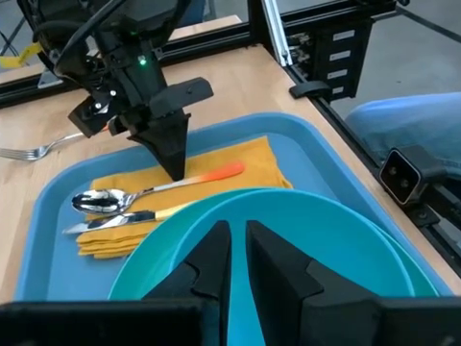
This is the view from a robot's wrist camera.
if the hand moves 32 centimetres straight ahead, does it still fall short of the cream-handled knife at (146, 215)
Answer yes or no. No
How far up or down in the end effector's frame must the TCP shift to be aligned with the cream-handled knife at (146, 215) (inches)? Down: 4.0 inches
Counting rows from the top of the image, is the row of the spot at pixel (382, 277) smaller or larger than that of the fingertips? Larger
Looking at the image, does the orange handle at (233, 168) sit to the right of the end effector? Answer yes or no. Yes
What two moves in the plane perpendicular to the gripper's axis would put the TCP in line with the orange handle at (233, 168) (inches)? Right: 0.9 inches, down: 2.5 inches
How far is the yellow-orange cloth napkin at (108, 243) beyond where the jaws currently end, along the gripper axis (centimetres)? Approx. 18.4 centimetres
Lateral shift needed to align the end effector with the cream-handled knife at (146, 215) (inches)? Left: 2.9 inches
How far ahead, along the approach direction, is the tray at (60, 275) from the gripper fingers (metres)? Approx. 0.165 metres
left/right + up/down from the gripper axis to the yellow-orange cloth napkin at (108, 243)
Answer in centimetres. Left: 11.2 centimetres, down: 12.2 centimetres
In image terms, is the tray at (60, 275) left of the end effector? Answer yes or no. Yes
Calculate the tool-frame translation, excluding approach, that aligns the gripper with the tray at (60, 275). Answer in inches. Left: 6.2 inches, down: 5.8 inches
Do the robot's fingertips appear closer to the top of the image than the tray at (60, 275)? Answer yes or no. Yes
